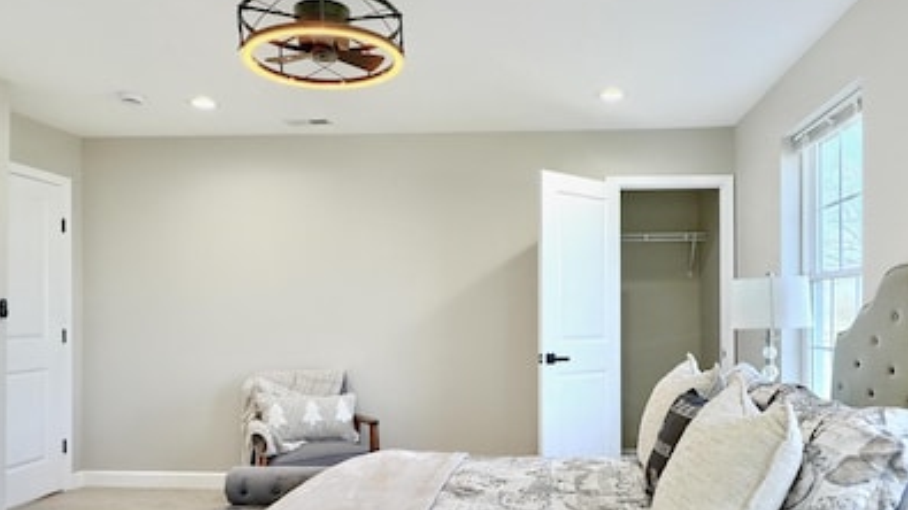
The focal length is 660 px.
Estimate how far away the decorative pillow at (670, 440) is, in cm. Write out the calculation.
Edge pixels: (701, 393), (645, 490)
Actual size ~ 37.0 cm
Apparent size = sqrt((701 - 645)**2 + (490 - 393)**2) = 112 px
Depth = focal length * actual size / apparent size = 660 * 37.0 / 112 = 218.0 cm
